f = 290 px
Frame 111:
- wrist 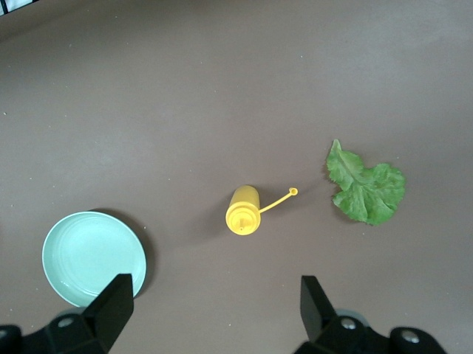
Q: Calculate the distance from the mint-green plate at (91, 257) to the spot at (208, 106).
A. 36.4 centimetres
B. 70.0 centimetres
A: A.
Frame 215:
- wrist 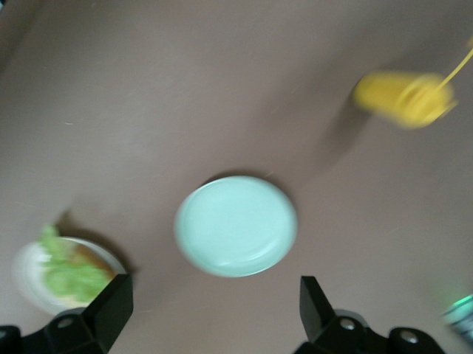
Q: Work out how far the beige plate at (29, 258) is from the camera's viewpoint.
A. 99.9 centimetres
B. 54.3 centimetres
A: B.
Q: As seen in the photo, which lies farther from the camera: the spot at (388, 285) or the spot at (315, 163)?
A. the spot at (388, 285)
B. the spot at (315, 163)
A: A.
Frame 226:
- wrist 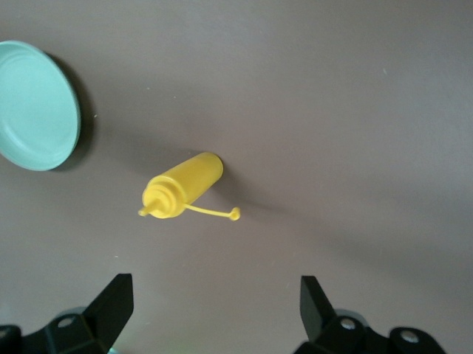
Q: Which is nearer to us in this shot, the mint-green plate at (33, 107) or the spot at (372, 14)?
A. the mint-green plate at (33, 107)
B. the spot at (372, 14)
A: B.
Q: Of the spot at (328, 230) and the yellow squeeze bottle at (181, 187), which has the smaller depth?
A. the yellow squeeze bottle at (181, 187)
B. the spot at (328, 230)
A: A.
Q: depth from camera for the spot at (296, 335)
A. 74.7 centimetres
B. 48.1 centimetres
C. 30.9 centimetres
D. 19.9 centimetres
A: B.
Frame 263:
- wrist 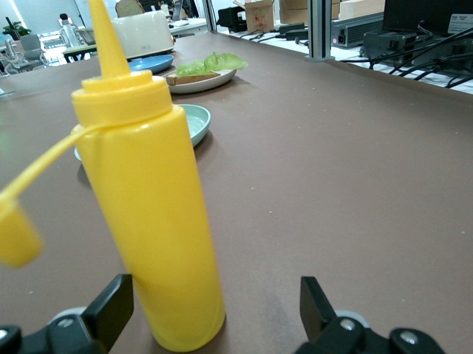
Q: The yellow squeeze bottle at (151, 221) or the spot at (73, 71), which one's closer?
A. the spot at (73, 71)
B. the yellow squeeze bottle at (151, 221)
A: B.
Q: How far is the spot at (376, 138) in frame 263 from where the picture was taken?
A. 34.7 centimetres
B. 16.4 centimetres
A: A.
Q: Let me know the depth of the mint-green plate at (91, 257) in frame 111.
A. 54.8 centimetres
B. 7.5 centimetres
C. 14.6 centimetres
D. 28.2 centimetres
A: A.
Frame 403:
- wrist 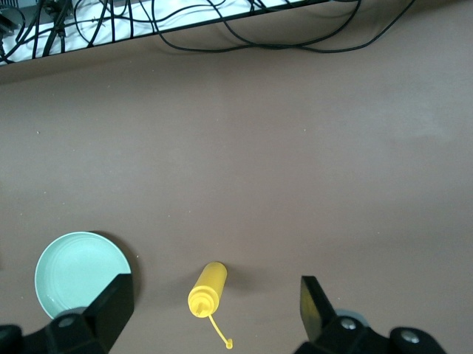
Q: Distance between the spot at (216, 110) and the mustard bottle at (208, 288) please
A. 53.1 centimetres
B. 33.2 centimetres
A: B.
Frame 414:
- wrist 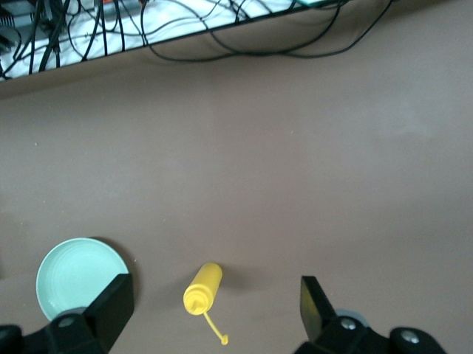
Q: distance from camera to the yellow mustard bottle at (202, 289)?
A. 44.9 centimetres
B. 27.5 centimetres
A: A.
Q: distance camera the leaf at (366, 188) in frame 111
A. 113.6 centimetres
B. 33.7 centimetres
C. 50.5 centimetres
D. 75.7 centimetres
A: C.
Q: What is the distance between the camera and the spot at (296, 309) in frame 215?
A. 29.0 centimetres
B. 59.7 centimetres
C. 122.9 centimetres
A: B.
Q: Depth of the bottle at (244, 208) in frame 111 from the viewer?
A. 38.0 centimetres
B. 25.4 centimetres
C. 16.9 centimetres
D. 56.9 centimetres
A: A.
